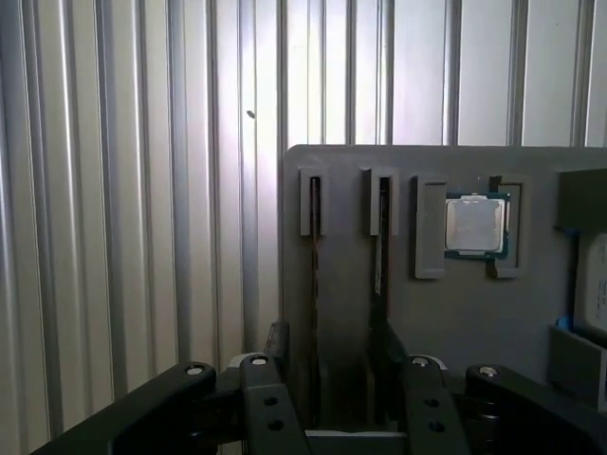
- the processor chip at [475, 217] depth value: 21 centimeters
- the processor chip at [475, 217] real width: 3 centimeters
